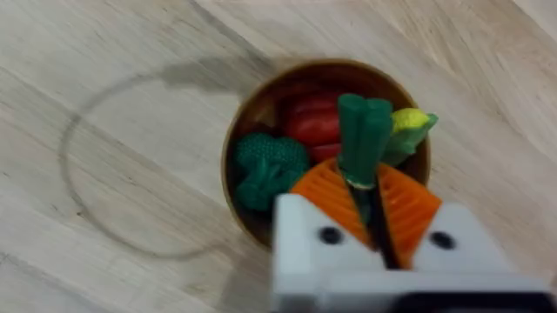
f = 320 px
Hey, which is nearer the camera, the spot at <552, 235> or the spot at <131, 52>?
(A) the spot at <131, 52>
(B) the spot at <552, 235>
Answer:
A
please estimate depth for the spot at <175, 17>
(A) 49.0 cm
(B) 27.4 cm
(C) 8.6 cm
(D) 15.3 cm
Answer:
B
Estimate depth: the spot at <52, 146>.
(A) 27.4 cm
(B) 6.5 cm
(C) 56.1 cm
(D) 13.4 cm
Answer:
A
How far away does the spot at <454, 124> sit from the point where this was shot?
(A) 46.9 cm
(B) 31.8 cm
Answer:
B
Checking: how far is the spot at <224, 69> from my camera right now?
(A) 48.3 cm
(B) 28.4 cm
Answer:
B
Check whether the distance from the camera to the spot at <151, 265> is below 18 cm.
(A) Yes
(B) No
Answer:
B
